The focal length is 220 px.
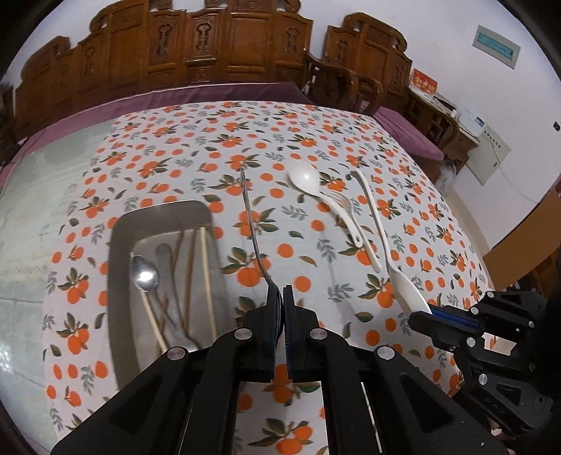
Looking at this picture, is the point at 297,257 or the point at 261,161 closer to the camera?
the point at 297,257

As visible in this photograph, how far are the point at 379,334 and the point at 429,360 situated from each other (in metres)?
0.105

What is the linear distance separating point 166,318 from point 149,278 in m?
0.048

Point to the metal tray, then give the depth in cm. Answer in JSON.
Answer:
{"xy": [119, 245], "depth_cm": 20.1}

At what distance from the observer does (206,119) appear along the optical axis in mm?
438

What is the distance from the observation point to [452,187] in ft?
4.511

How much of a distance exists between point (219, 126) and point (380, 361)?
1.646ft

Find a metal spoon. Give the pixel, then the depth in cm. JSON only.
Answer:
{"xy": [252, 227], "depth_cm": 28.6}

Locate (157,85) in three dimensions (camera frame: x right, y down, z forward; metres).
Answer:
(-0.661, -0.825, 0.807)

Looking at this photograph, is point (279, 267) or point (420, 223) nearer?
point (279, 267)

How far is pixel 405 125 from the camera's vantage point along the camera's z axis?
101.2 centimetres

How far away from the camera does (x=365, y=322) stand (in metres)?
0.240

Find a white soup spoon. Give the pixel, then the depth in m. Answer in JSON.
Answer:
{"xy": [303, 175], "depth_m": 0.343}

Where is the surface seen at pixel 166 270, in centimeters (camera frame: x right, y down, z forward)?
(-13.6, 3.9, 23.0)

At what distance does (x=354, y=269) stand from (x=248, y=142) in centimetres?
31.2

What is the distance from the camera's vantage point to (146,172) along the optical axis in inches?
12.41

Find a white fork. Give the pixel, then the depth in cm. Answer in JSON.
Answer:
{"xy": [341, 203], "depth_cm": 34.3}

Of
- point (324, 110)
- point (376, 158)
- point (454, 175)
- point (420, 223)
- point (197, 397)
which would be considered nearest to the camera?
point (197, 397)

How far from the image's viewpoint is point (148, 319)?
0.194 meters

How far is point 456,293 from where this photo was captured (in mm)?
288

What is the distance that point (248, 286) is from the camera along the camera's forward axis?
243mm
